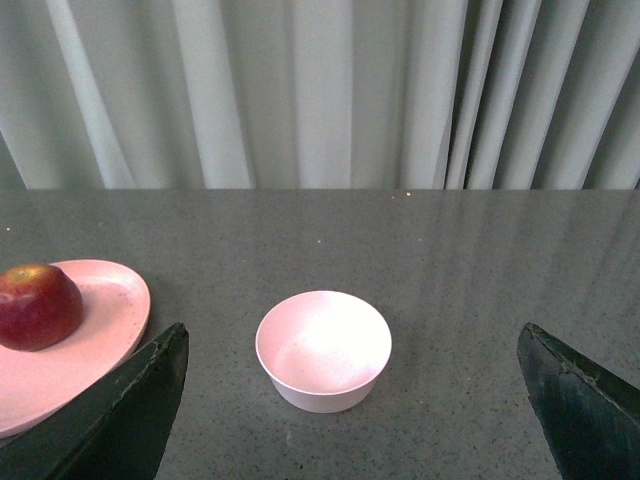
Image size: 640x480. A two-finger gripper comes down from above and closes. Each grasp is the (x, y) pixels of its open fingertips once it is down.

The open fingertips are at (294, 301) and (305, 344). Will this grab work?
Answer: Yes

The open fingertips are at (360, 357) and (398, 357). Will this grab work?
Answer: Yes

